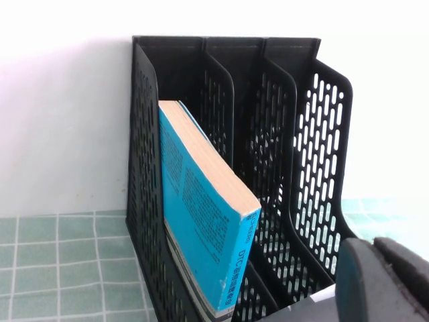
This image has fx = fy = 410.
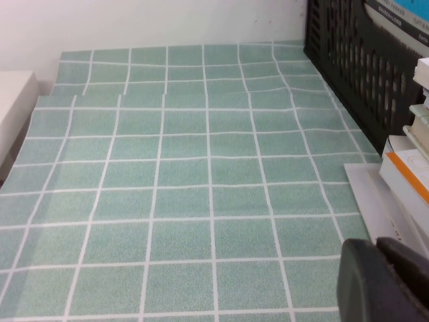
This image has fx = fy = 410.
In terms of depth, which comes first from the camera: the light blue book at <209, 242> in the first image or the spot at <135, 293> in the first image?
the light blue book at <209, 242> in the first image
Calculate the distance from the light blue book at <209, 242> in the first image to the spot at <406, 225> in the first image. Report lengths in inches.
21.7 in
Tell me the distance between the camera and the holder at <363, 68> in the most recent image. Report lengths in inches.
16.3 in
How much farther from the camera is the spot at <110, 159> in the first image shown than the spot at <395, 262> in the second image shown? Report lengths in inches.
18.4 in
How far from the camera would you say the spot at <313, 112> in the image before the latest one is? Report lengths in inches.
21.7 in
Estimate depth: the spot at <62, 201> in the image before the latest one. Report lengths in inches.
23.0 in
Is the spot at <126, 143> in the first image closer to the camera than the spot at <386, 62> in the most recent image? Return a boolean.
false
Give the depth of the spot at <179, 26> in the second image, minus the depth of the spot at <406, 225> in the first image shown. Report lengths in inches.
-6.8 in
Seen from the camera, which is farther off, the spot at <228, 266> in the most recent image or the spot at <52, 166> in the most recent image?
the spot at <52, 166> in the most recent image
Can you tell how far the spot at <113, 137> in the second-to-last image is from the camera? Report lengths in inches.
21.5 in
